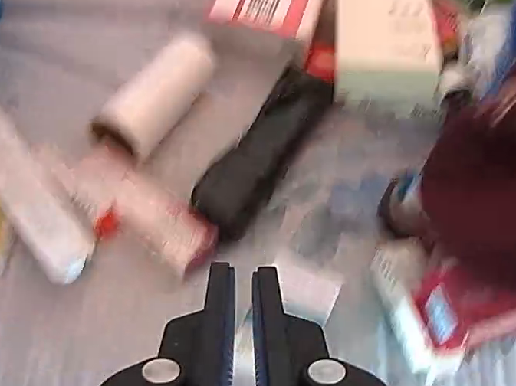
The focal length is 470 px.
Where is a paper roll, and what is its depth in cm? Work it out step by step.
Position in the image: (156, 93)
Opposite edges: (135, 75), (183, 117)
Apparent span = √((183 − 135)² + (117 − 75)²) = 64 px
Physical span ≈ 4.5 cm
Depth = focal length × physical span / apparent span = 470 × 4.5 / 64 = 33.0 cm
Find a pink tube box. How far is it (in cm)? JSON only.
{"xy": [156, 216], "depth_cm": 28.1}
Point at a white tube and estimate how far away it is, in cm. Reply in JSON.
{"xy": [22, 201], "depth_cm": 26.7}
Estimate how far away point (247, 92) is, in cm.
38.2
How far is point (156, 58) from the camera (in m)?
0.34
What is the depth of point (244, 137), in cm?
31.6
